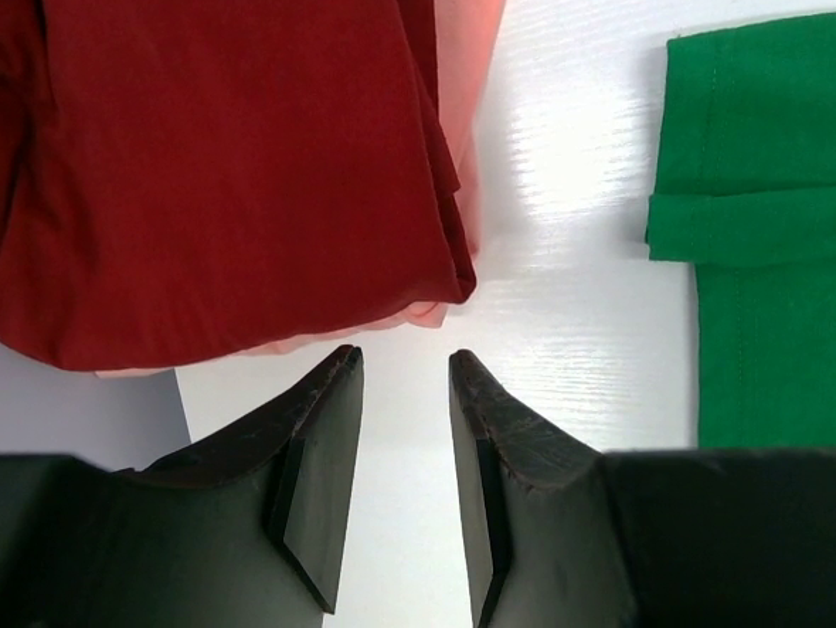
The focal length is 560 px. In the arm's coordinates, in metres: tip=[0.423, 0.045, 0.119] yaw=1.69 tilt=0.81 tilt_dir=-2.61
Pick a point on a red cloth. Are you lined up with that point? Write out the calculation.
Red cloth: at (218, 152)
Spot straight below the gripper: (500, 296)
Gap right in the image ≈ -0.089 m
Gap up in the image ≈ 0.060 m
Image right, in the arm's axes = (cos(yaw), sin(yaw)) = (cos(1.69), sin(1.69)) = (-0.119, 0.993)
Image up, in the arm's axes = (-sin(yaw), cos(yaw)) = (-0.993, -0.119)
Move = gap right * image right + gap up * image up = -0.089 * (-0.119, 0.993) + 0.060 * (-0.993, -0.119) = (-0.049, -0.096) m
New position = tip + move = (0.423, 0.045) + (-0.049, -0.096) = (0.374, -0.051) m
Length of the move = sqrt((-0.049)^2 + (-0.096)^2) = 0.108 m
Lined up (within 0.02 m)? 0.108 >= 0.02, so no
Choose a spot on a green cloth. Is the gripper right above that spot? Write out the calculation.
Green cloth: at (761, 202)
Spot straight below the gripper: (500, 296)
Gap right in the image ≈ 0.095 m
Gap up in the image ≈ 0.040 m
Image right, in the arm's axes = (cos(yaw), sin(yaw)) = (cos(1.69), sin(1.69)) = (-0.119, 0.993)
Image up, in the arm's axes = (-sin(yaw), cos(yaw)) = (-0.993, -0.119)
Move = gap right * image right + gap up * image up = 0.095 * (-0.119, 0.993) + 0.040 * (-0.993, -0.119) = (-0.051, 0.090) m
New position = tip + move = (0.423, 0.045) + (-0.051, 0.090) = (0.372, 0.135) m
Length of the move = sqrt((-0.051)^2 + 0.090^2) = 0.103 m
Lined up (within 0.02 m)? 0.103 >= 0.02, so no
